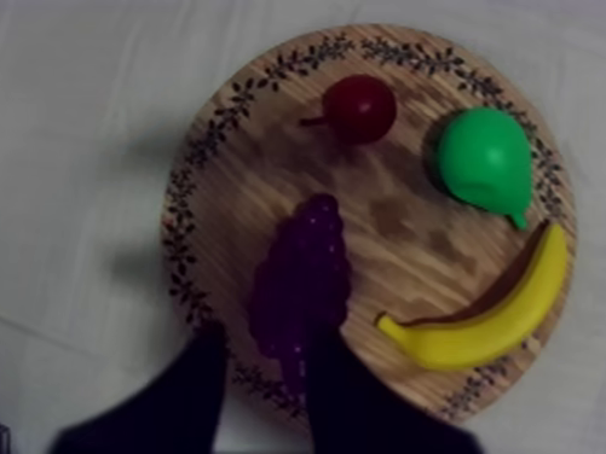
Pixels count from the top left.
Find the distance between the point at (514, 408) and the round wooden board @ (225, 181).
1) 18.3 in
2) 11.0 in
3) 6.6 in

2)

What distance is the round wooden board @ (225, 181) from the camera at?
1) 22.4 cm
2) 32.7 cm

2)

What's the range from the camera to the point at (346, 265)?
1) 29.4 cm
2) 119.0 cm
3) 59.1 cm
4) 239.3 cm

1)

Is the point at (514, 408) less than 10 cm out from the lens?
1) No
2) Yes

1)

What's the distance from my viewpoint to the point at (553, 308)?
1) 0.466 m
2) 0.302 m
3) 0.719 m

2)

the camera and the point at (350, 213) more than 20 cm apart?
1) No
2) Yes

2)

